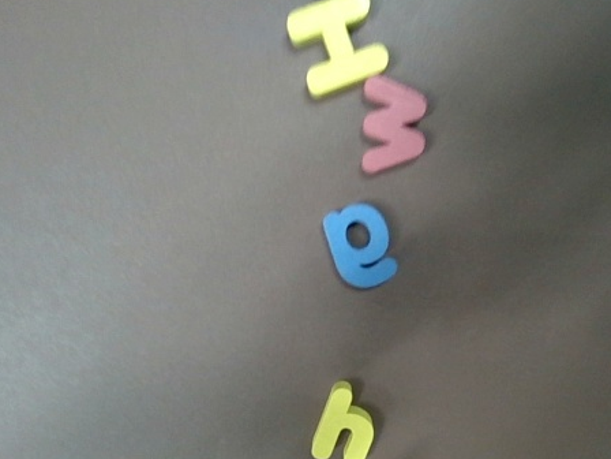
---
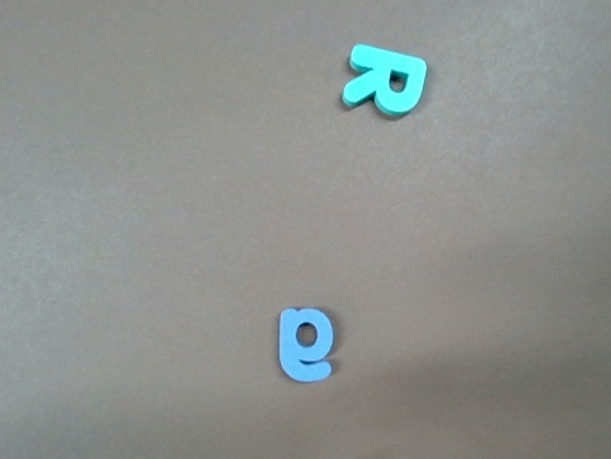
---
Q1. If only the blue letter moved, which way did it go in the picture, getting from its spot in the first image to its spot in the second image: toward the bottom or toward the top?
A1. toward the bottom

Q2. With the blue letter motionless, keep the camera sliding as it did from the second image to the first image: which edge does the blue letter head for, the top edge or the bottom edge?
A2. the top edge

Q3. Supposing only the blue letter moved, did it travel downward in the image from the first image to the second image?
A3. yes

